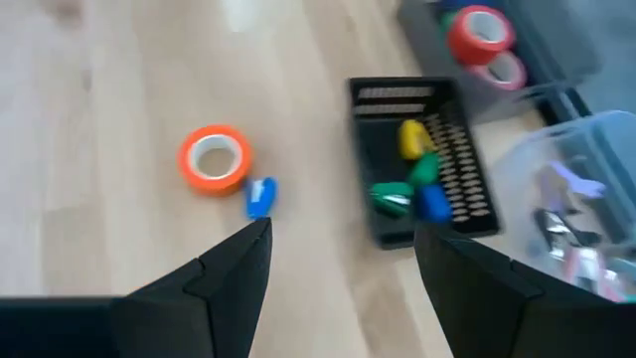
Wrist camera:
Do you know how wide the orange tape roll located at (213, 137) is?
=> 6.1 centimetres
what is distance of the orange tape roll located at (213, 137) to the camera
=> 28.7 centimetres
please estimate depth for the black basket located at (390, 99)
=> 32.3 centimetres
